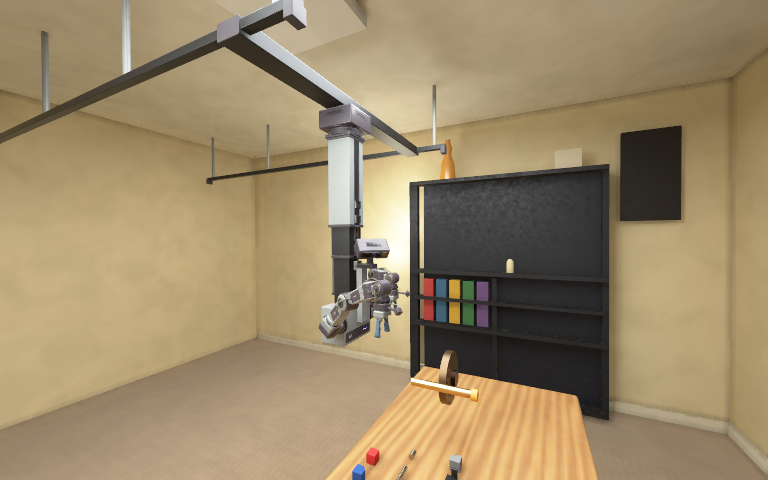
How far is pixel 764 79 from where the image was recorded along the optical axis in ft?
7.132

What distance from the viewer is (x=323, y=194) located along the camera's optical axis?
14.561 ft

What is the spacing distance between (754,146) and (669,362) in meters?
1.867

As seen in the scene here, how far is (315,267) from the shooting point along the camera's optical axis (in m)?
4.521

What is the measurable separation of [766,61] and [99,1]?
430.7 centimetres

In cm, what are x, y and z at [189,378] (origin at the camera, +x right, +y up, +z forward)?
(-230.8, -164.4, 361.4)

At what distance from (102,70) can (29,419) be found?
3.200 m

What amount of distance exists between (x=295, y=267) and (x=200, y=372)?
1.778 metres

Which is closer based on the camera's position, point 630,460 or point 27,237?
point 630,460

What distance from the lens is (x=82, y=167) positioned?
3147 mm

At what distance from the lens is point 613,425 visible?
267.2 cm

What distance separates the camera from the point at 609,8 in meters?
1.760

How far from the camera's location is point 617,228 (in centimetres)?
289.1

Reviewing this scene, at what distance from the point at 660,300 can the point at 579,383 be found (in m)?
1.053

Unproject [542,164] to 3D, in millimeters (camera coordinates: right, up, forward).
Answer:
(1649, 785, 3167)

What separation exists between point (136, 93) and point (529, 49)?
10.908 ft

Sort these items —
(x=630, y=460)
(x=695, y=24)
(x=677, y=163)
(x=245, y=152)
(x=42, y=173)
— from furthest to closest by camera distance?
(x=245, y=152) → (x=42, y=173) → (x=677, y=163) → (x=630, y=460) → (x=695, y=24)

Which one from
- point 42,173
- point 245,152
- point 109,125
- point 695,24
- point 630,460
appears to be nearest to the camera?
point 695,24

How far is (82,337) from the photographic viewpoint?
10.324 ft

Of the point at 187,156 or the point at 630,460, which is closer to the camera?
the point at 630,460

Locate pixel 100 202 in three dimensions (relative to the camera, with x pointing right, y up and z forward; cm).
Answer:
(-305.1, 40.4, 327.7)

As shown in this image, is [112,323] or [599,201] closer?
[599,201]

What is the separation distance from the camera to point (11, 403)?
2.721 meters
